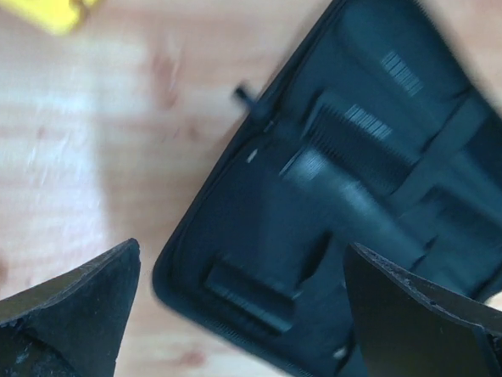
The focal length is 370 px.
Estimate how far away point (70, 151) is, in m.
0.189
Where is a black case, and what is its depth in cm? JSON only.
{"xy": [374, 157], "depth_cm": 21.4}
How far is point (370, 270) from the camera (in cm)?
12.0
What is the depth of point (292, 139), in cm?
20.2
